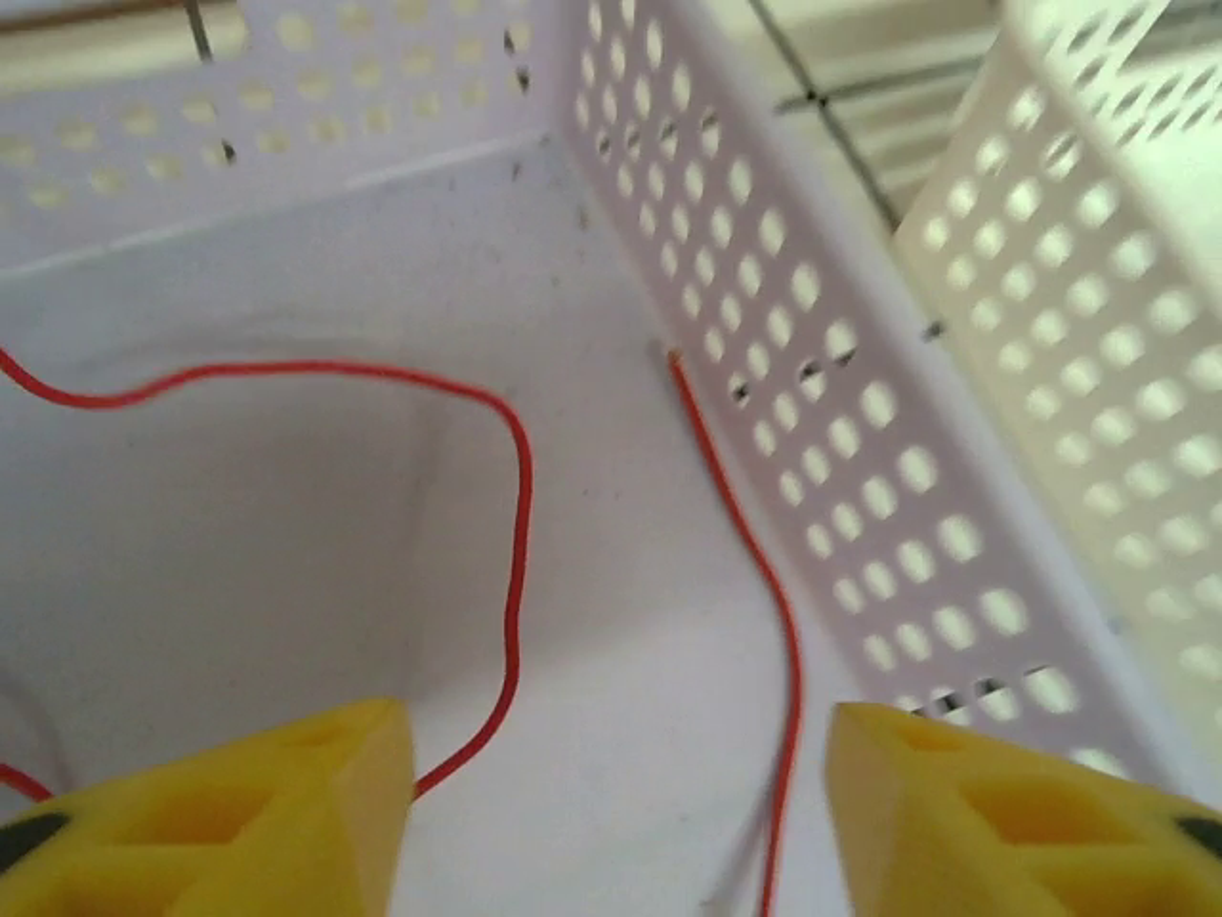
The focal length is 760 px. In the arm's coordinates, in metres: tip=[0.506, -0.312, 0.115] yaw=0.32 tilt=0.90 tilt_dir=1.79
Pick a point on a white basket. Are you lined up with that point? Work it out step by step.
White basket: at (1058, 239)
Spot straight below the gripper: (565, 772)
Offset right in the picture ≈ 0.113 m
Offset up in the picture ≈ 0.118 m
Picture right, in the arm's axes = (cos(yaw), sin(yaw)) = (cos(0.32), sin(0.32)) = (0.949, 0.315)
Picture up, in the arm's axes = (-sin(yaw), cos(yaw)) = (-0.315, 0.949)
Move = offset right × picture right + offset up × picture up = 0.113 × (0.949, 0.315) + 0.118 × (-0.315, 0.949) = (0.070, 0.148) m
New position = tip + move = (0.506, -0.312) + (0.070, 0.148) = (0.576, -0.164) m
Length of the move = √(0.070² + 0.148²) = 0.164 m
Lined up (within 0.02 m)? 0.164 ≥ 0.02, so no
